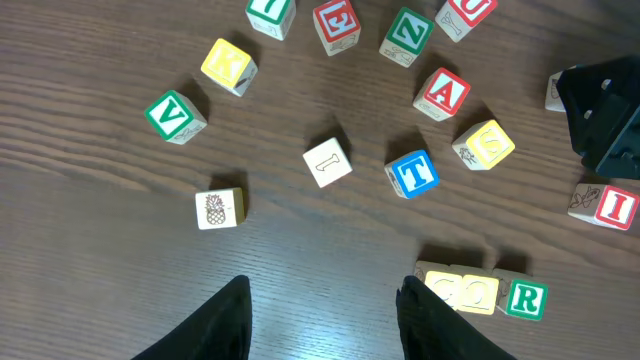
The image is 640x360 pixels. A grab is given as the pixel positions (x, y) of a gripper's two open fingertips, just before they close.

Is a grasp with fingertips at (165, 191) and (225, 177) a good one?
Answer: No

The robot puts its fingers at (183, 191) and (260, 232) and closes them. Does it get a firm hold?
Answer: Yes

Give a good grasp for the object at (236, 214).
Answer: [[194, 210], [255, 202]]

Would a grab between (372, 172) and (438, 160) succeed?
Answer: Yes

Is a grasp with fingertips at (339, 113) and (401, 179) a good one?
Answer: No

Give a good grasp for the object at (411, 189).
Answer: [[379, 187], [435, 160]]

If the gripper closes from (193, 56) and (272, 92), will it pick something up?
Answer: Yes

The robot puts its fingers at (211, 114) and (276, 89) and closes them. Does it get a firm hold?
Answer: No

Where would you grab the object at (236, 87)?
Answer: [[225, 24], [244, 121]]

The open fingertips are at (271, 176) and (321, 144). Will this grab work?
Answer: No

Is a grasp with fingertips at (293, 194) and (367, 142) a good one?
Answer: Yes

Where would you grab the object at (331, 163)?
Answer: [[300, 177], [353, 148]]

